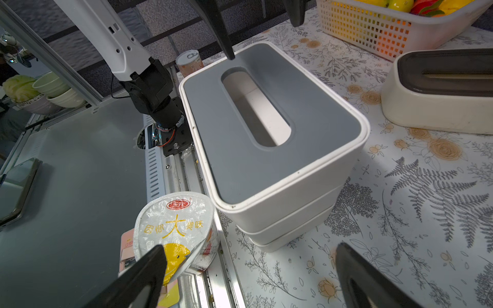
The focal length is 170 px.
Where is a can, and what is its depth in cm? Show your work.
Pixel: (190, 62)
Opposite edges: (178, 68), (200, 56)
Size in the image = √((200 - 178)² + (68 - 56)²) = 25 px
Actual size ≈ 7.5 cm
Distance = focal length × actual size / size in the image = 170 × 7.5 / 25 = 51.0 cm
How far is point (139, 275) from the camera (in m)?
0.075
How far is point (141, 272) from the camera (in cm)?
7.6
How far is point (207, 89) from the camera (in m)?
0.182
